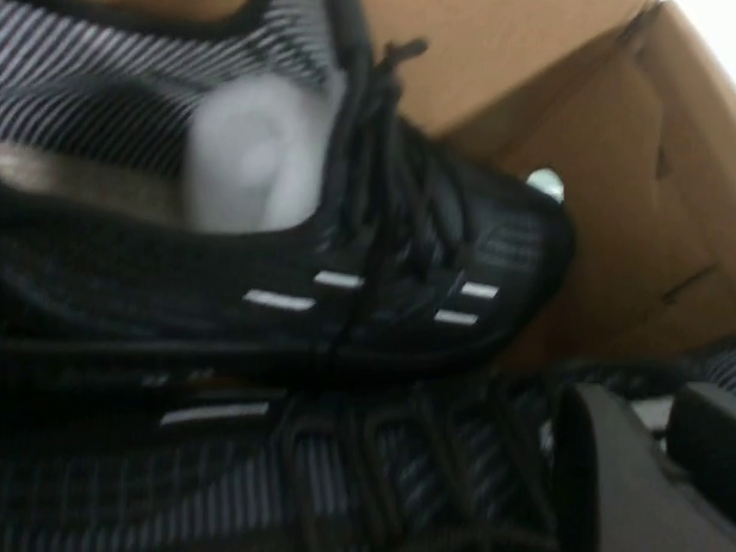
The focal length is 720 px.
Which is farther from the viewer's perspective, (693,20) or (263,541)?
(693,20)

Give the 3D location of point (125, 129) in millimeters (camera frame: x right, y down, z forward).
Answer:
(-75, -45, 224)

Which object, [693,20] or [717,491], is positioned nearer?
[717,491]

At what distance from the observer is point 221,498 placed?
155 millimetres

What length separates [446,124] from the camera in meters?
0.301

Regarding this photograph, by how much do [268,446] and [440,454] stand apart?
40mm

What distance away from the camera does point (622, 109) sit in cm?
28.7

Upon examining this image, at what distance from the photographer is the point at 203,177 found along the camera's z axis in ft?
0.714

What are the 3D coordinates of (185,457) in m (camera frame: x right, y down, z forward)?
(-0.040, 0.040, 0.159)

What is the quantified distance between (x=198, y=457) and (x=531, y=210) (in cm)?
17.6

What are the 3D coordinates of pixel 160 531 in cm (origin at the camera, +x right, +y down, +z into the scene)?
(-4.2, 5.2, 14.8)

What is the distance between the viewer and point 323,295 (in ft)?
0.632

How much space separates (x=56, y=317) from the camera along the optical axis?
0.164 m

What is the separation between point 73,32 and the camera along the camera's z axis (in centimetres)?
18.7

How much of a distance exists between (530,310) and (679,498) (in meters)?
0.215

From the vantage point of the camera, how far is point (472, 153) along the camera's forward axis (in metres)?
0.326

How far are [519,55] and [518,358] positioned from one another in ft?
0.451

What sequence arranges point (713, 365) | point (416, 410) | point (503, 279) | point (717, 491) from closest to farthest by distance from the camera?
point (717, 491) < point (416, 410) < point (713, 365) < point (503, 279)

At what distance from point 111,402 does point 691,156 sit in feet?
0.706

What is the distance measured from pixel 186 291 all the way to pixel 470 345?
124 millimetres

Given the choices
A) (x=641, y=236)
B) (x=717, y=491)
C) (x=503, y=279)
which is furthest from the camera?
(x=641, y=236)

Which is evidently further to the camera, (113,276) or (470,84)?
(470,84)

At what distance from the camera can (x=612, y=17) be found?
0.269m
